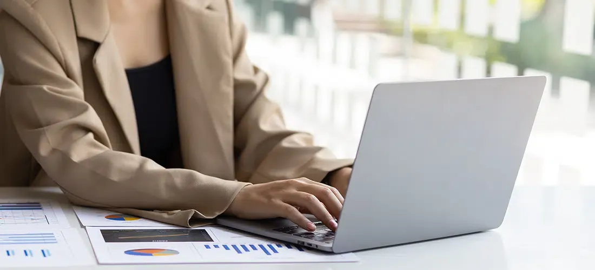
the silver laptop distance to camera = 1.4 m
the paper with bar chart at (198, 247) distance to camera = 1.4 m
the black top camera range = 1.9 m
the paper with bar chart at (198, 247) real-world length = 0.3 m
